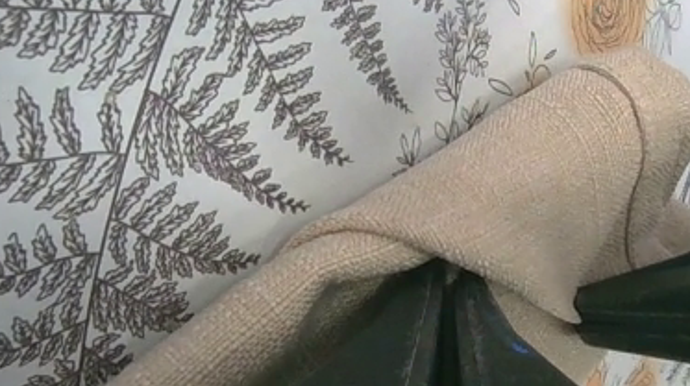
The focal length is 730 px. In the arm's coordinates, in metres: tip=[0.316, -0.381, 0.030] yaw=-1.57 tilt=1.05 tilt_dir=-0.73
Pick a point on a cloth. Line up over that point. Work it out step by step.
Cloth: at (548, 200)
Going straight down, the gripper lands at: (411, 275)
Gap right in the image ≈ 0.014 m
Gap up in the image ≈ 0.018 m
Image right, in the arm's axes = (cos(yaw), sin(yaw)) = (cos(-1.57), sin(-1.57)) = (0.001, -1.000)
Image up, in the arm's axes = (-sin(yaw), cos(yaw)) = (1.000, 0.001)
Move = gap right × image right + gap up × image up = 0.014 × (0.001, -1.000) + 0.018 × (1.000, 0.001) = (0.018, -0.014) m
New position = tip + move = (0.316, -0.381) + (0.018, -0.014) = (0.334, -0.395) m
Length of the move = √(0.018² + (-0.014)²) = 0.023 m
Lined up already (within 0.02 m)? 0.023 ≥ 0.02, so no
